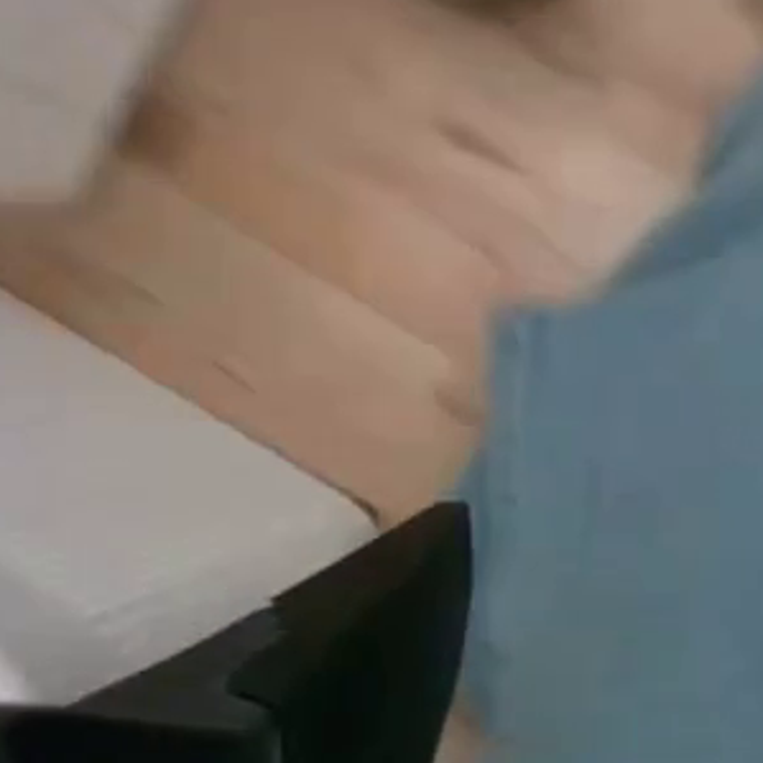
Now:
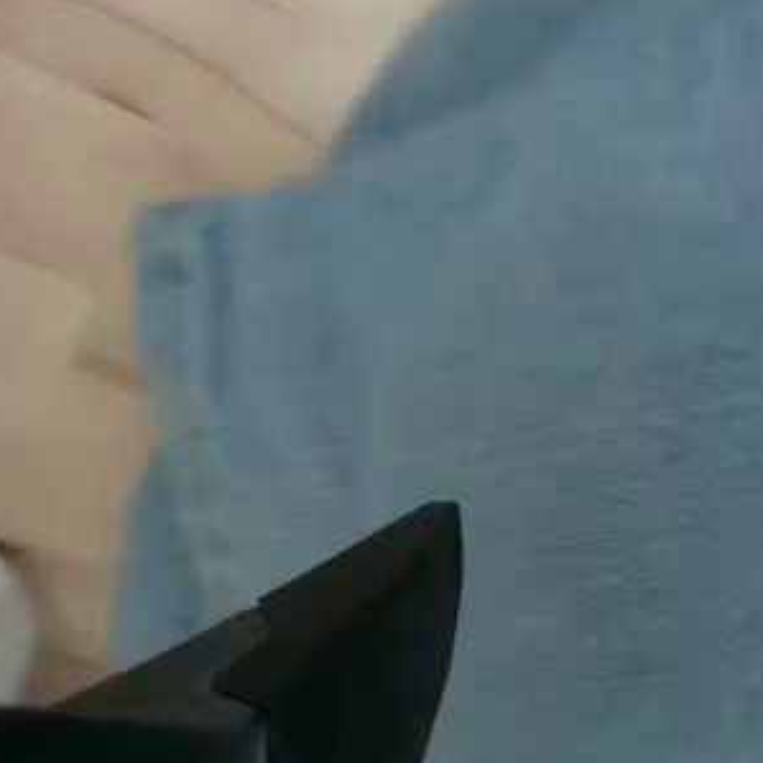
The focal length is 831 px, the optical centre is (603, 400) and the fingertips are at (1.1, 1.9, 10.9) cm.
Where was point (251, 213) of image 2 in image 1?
[558, 315]
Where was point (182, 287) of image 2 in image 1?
[511, 355]
